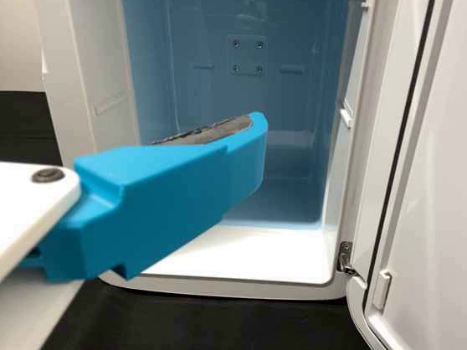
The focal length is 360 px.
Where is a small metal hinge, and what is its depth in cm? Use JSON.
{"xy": [345, 251], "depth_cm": 33.2}
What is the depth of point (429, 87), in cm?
22.6
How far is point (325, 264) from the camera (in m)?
0.366
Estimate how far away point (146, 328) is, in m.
0.338
